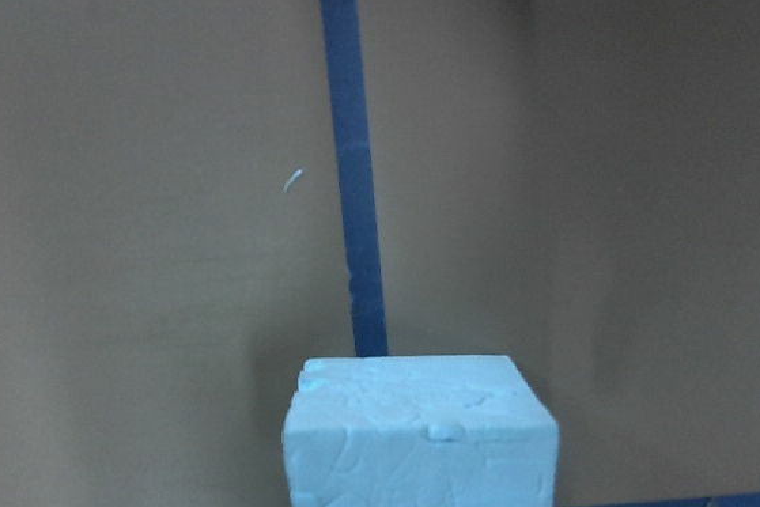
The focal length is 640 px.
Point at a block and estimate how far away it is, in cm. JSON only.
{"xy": [422, 458], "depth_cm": 15.5}
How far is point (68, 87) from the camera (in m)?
0.186
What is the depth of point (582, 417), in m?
0.204
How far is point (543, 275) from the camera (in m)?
0.194
